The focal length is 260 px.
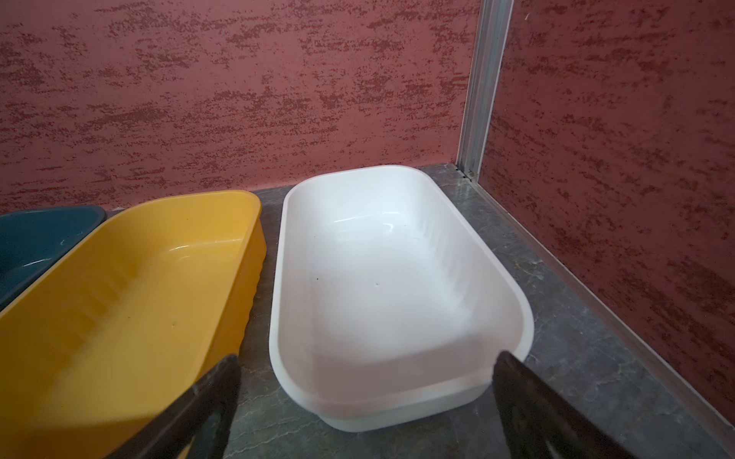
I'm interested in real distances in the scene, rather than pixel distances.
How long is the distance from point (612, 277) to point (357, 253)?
27.5 centimetres

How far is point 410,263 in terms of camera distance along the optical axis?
274mm

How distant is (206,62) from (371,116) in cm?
24.7

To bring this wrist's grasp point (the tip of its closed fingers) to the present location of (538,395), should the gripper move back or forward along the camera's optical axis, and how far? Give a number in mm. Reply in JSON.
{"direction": "back", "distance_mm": 23}

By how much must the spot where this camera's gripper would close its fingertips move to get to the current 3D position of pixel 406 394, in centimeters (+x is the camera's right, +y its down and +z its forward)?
(2.2, 2.9, 3.3)

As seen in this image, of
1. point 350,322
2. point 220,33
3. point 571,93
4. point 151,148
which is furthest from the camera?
point 151,148

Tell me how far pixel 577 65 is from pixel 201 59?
46.4 cm

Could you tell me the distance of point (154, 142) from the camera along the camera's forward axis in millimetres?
400

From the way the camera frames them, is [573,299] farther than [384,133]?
No

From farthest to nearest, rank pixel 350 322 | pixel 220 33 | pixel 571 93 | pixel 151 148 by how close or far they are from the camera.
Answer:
1. pixel 151 148
2. pixel 220 33
3. pixel 571 93
4. pixel 350 322

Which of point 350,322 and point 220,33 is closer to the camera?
point 350,322

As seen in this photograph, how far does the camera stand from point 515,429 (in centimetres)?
8.2

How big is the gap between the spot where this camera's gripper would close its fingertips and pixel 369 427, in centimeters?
10.0

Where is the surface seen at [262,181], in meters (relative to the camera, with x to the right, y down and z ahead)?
(-0.181, -0.068, 0.466)

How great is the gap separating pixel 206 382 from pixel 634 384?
0.268m

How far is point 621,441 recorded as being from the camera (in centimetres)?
15.9

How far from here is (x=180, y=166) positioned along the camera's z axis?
0.428 m

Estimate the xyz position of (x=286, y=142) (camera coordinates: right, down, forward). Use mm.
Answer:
(-129, -125, 435)

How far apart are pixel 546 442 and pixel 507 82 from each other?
0.437 metres

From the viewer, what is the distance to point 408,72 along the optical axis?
40.8 cm

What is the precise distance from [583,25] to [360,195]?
29.0cm

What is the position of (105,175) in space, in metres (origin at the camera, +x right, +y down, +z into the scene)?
(-0.418, -0.071, 0.417)

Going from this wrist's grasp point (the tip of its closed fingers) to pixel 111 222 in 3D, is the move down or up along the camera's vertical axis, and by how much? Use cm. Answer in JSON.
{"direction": "up", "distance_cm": 5.1}

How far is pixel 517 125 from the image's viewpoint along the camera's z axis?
1.249 feet

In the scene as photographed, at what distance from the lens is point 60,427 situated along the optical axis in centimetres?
17.6

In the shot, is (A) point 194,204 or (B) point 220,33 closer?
(A) point 194,204

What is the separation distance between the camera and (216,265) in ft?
0.967
